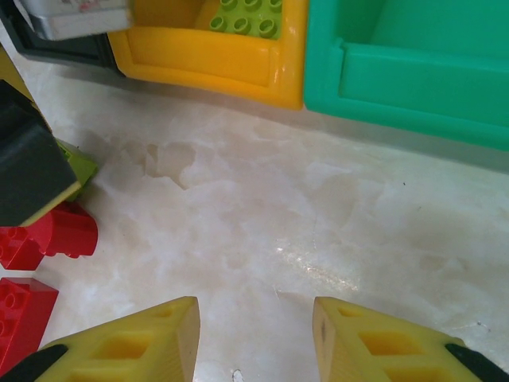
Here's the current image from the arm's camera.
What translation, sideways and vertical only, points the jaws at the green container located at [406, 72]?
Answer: Right by 53mm, then up by 64mm.
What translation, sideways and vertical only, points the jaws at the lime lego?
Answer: Left by 4mm, then up by 86mm.
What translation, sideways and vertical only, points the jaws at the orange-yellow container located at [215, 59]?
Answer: Left by 19mm, then up by 66mm.
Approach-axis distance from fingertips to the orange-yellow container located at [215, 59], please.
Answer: Approx. 91mm.
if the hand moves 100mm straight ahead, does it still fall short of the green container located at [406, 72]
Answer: No.
